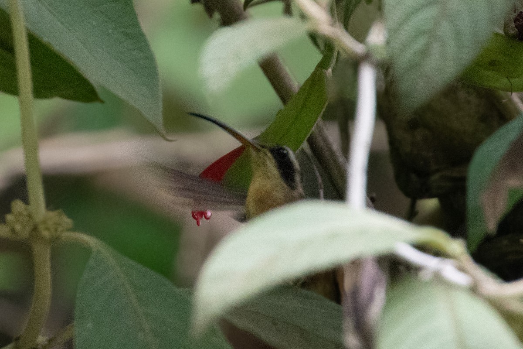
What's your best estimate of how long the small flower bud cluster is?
Best guess, 2.6 cm.
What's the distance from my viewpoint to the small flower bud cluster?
Approximately 35.8 cm.
